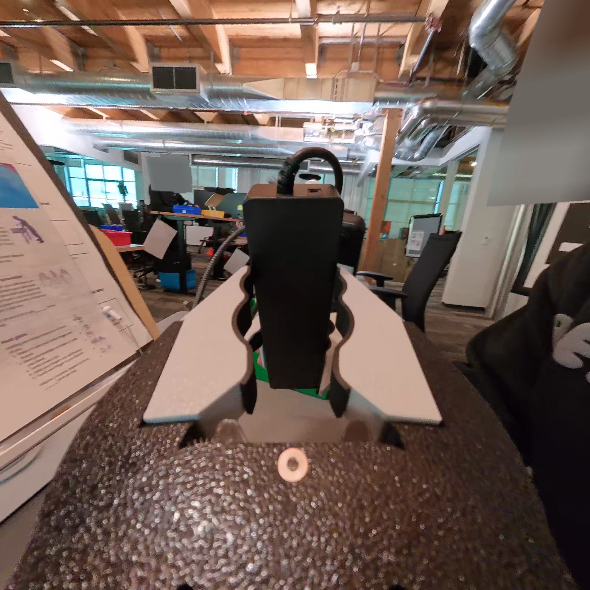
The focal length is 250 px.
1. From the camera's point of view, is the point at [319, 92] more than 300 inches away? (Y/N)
N
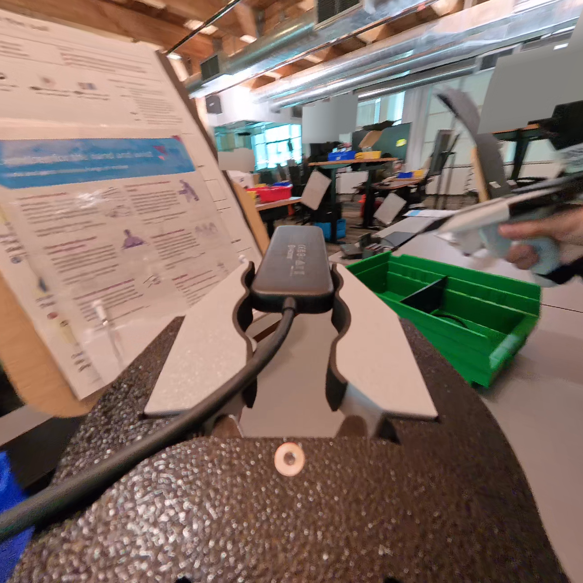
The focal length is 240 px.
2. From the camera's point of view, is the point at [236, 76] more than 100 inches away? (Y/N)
Y
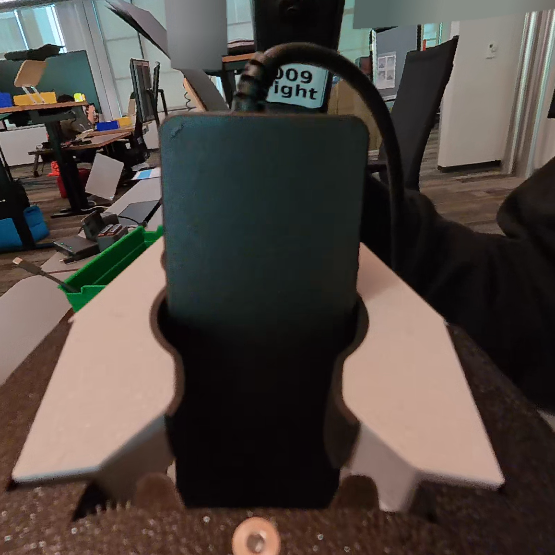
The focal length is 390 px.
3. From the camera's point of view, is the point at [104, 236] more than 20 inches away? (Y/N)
Y
